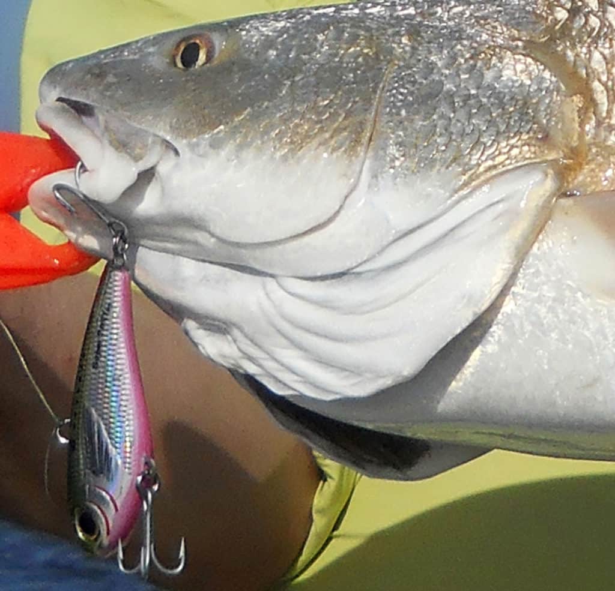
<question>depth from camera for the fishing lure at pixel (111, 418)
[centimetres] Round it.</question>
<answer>About 38 centimetres.</answer>
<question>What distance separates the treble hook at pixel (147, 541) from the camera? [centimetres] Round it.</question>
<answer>About 39 centimetres.</answer>
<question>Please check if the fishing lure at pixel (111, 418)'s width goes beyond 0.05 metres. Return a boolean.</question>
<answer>False</answer>
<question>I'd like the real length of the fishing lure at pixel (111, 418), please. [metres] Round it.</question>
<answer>About 0.10 metres.</answer>
